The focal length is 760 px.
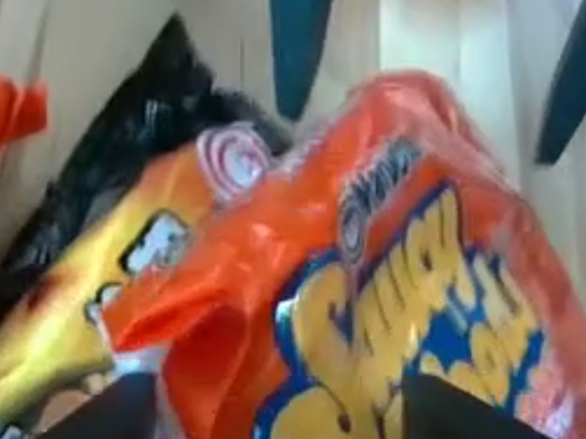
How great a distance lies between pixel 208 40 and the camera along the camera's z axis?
220 millimetres

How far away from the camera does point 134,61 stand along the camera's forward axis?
0.650 feet

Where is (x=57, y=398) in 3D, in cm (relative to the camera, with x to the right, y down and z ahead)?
(-3.7, 2.8, 11.4)

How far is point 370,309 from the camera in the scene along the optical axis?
12.5 cm

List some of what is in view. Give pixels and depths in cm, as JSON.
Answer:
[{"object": "black-and-yellow packet", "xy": [80, 309], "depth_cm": 11.8}]

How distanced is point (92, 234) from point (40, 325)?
1.9 cm

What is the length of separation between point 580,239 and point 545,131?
21.3 centimetres

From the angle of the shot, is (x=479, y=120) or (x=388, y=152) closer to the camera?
(x=388, y=152)

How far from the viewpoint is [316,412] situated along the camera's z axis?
11.2 centimetres

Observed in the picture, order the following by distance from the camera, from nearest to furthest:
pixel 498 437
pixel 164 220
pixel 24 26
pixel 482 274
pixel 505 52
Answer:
pixel 498 437 < pixel 164 220 < pixel 482 274 < pixel 24 26 < pixel 505 52

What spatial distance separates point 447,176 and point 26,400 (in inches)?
3.46

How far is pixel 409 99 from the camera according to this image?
0.498 ft

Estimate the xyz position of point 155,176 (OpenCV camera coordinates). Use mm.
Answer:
(-25, -7, 133)

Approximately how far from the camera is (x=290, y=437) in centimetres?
11.0

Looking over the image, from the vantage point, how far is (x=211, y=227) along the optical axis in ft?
0.386

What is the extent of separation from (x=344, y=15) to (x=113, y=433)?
0.218 meters

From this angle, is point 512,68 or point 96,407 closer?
point 96,407

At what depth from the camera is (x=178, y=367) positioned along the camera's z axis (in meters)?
0.106
